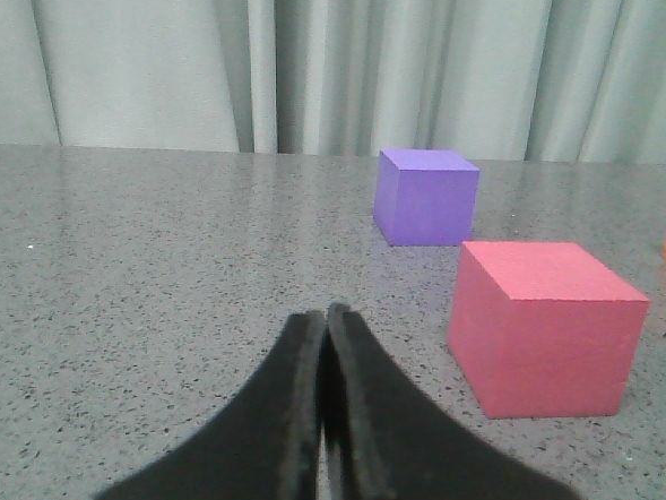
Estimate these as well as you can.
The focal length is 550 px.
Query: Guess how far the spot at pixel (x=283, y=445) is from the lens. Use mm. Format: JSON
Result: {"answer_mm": 69}
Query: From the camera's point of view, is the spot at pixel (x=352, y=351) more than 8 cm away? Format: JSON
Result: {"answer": true}
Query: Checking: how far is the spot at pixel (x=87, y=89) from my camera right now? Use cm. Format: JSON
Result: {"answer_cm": 60.4}
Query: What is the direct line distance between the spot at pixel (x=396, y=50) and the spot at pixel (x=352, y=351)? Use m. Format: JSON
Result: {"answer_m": 0.585}
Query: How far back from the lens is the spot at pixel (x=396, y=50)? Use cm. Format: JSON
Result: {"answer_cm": 62.7}
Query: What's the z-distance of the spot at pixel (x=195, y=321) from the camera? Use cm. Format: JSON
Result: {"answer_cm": 30.2}
